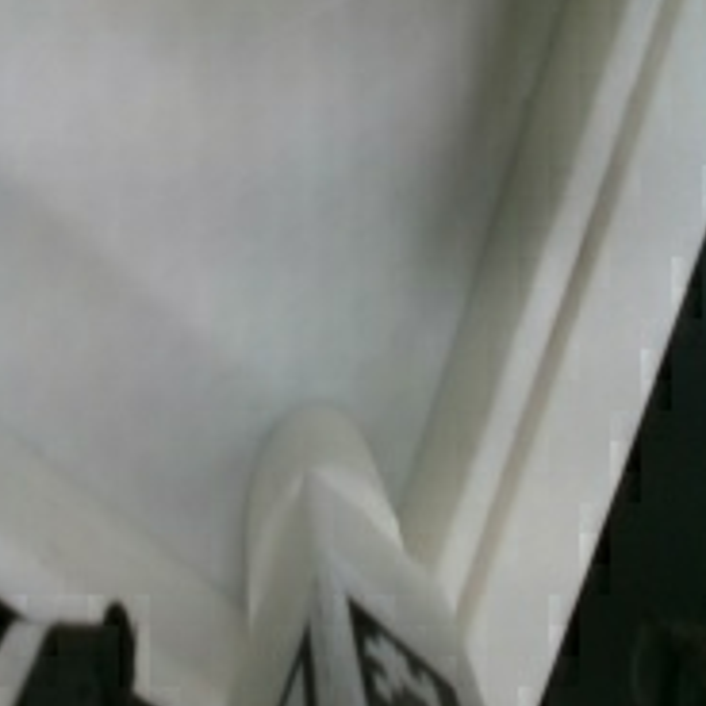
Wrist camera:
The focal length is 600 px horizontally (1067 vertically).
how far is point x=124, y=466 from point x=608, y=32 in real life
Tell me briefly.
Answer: ~11.9 centimetres
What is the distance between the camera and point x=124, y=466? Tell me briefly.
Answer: Looks like 14.2 centimetres.
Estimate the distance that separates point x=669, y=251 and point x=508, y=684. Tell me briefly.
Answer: Roughly 6.3 centimetres.
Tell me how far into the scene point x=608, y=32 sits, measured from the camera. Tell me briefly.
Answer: 12.6 centimetres, roughly.
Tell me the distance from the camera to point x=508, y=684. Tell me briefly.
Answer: Maybe 13.6 centimetres.
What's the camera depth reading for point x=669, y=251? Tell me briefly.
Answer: 13.0 centimetres from the camera.
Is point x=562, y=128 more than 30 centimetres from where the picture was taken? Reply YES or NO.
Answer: NO
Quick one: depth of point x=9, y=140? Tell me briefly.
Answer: About 12.9 centimetres from the camera.
